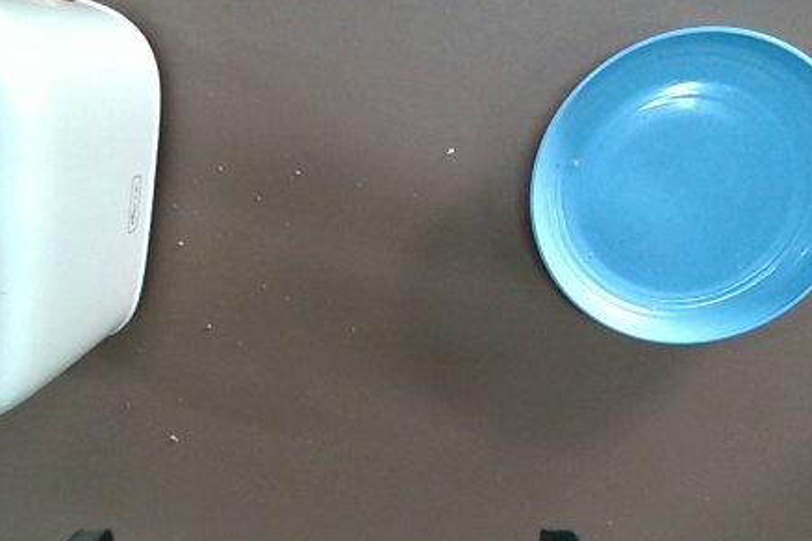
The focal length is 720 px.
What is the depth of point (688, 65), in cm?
43.2
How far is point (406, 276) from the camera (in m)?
0.501
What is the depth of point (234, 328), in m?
0.526
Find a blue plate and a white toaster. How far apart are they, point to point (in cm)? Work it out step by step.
Blue plate: at (696, 195), depth ~ 45.9 cm
White toaster: at (8, 97), depth ~ 32.5 cm
Offset across the image ~ 37.4 cm
Depth offset = 45.9 - 32.5 = 13.4 cm
Straight-line distance = sqrt(offset across the image**2 + depth offset**2) = sqrt(37.4**2 + 13.4**2) = 39.7 cm
